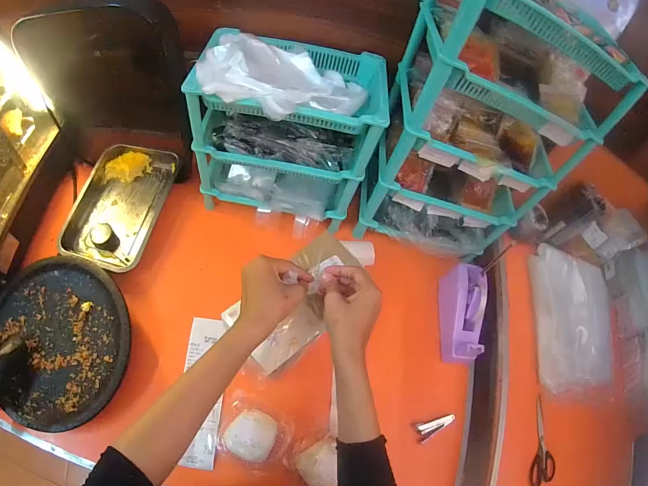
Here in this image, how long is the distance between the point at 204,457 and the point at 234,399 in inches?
4.86

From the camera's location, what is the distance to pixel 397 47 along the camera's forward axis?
61.7cm

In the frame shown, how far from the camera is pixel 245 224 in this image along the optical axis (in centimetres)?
72.0

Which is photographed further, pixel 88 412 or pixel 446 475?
pixel 446 475

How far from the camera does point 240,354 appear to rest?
35.3 centimetres

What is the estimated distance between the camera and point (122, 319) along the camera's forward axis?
0.54 metres

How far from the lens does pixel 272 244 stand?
707 millimetres

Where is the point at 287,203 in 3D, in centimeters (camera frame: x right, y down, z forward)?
(-7.2, -7.9, 71.1)

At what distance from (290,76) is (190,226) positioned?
1.220 ft

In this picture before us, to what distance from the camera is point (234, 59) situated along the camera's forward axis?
1.627 feet

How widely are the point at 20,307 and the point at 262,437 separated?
22.05 inches

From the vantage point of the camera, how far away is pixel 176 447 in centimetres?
28.4

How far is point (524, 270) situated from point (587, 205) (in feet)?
0.72

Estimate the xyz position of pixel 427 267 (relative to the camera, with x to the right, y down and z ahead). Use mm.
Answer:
(251, 53, 825)

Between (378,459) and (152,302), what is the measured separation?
19.31 inches

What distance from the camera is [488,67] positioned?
0.41m

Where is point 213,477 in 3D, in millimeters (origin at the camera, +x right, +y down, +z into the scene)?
(-176, 397, 482)

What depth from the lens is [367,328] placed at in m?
0.42

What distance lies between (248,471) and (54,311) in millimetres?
486
